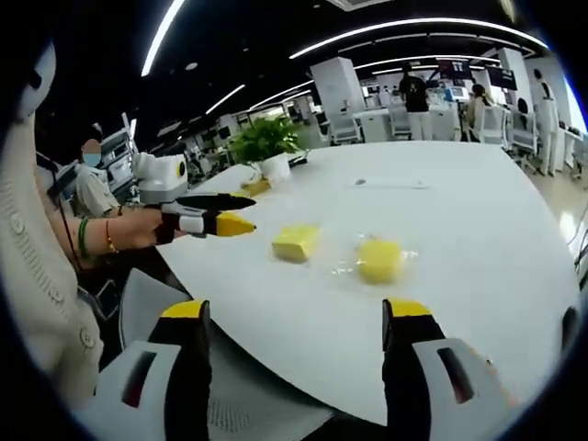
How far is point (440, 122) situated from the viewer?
205.3 centimetres

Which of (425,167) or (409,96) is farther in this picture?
(409,96)

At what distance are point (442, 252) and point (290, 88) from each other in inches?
244.51

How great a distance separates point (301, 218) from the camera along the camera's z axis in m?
0.57

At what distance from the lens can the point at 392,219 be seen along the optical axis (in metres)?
0.42

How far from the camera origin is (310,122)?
536.7cm

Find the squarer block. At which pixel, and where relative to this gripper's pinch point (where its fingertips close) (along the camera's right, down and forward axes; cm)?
(296, 243), offset (-1.0, -0.2, 27.4)

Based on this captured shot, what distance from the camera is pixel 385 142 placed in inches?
39.53

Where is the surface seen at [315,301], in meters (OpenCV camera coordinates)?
(0.035, 0.145, 0.310)

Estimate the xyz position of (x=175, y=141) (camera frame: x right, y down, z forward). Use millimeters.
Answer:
(-3833, -2405, 4973)

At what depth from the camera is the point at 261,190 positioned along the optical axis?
34.91 inches

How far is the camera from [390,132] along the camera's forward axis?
2.77 meters

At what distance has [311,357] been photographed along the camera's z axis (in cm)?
22.2

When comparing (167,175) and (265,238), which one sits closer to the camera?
(167,175)

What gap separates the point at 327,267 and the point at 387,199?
279 mm

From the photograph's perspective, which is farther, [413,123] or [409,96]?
[413,123]

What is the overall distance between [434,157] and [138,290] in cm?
104.8

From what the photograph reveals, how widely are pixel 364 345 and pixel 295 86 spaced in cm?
632.3
